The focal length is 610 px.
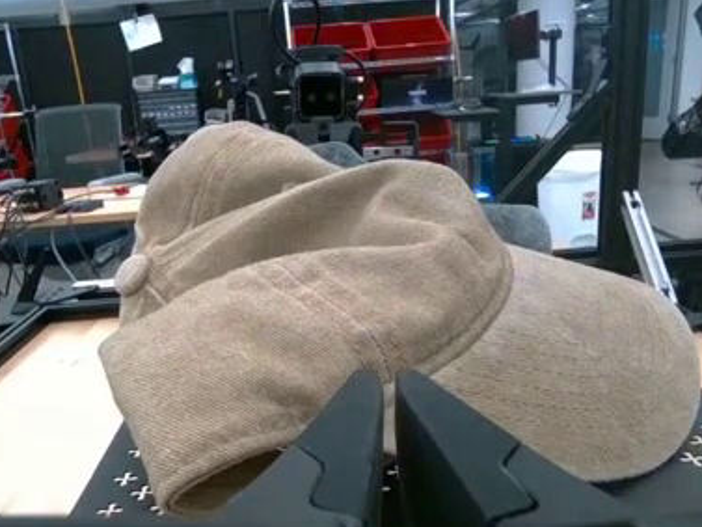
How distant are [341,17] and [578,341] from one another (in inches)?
197.51

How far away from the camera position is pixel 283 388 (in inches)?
5.74

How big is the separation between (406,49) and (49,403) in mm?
4465

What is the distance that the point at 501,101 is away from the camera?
358.2 centimetres

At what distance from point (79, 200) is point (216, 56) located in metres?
3.085

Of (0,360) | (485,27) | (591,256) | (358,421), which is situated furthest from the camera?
(485,27)

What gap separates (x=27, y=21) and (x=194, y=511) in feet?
18.387

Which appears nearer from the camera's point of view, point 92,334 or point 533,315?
point 533,315

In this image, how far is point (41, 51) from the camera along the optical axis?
4.865m

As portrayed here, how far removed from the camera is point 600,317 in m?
0.192

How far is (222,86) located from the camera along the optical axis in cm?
476.8

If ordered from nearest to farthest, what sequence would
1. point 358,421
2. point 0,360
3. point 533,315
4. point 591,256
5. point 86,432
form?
point 358,421 < point 533,315 < point 86,432 < point 0,360 < point 591,256

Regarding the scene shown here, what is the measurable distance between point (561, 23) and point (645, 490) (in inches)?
167.08

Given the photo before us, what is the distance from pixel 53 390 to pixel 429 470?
58.4cm

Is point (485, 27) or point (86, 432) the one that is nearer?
point (86, 432)

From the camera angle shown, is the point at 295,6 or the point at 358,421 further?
the point at 295,6

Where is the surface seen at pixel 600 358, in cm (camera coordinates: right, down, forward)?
(7.5, 2.9, 18.1)

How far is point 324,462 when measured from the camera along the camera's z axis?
2.71 inches

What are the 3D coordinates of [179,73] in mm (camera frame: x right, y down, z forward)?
(-1382, -1523, 4895)

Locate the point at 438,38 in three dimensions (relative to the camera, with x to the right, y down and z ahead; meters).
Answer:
(0.657, -1.696, 4.661)

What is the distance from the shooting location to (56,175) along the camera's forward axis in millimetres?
3072

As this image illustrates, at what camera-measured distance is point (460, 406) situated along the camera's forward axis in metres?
0.087

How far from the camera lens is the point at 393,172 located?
0.208 meters
